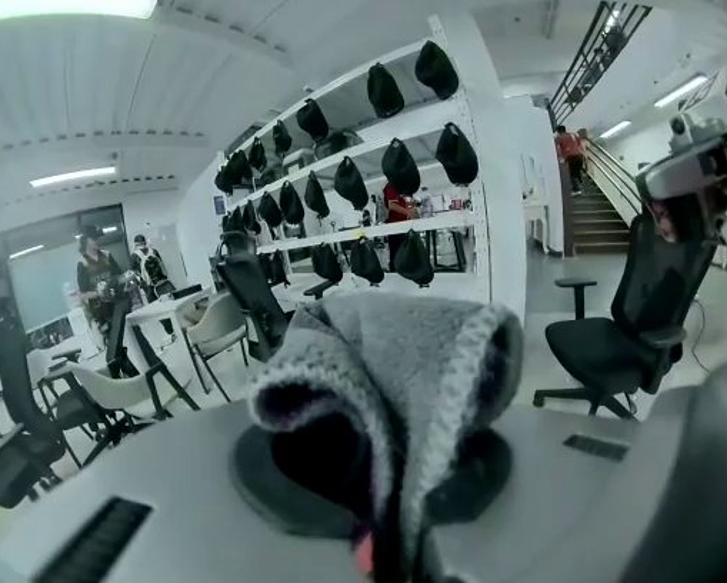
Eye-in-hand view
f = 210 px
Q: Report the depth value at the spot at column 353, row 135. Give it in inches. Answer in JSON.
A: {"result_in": 43.6}
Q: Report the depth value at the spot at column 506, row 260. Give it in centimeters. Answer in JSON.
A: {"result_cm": 117.6}
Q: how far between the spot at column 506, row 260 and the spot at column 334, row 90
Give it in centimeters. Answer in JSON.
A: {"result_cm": 142.6}
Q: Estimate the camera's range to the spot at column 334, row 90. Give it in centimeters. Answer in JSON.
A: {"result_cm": 90.2}
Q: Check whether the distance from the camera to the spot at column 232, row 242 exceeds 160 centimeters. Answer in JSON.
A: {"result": false}
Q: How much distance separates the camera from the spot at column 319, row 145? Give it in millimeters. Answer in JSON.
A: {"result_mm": 1171}
